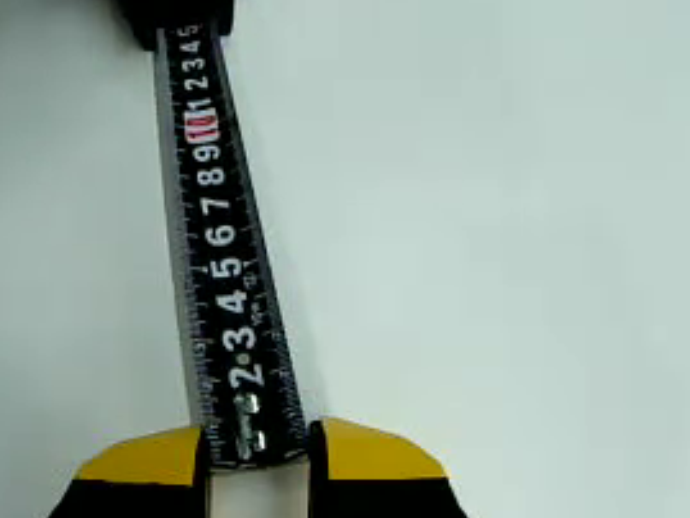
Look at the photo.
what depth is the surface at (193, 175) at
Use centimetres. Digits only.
15.4

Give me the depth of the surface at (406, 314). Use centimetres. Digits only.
14.8

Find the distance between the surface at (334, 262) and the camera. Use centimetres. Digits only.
15.4

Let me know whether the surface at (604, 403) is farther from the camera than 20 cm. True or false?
false

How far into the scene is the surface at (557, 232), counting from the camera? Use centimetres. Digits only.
16.0

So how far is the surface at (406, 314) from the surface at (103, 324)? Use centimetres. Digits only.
8.4

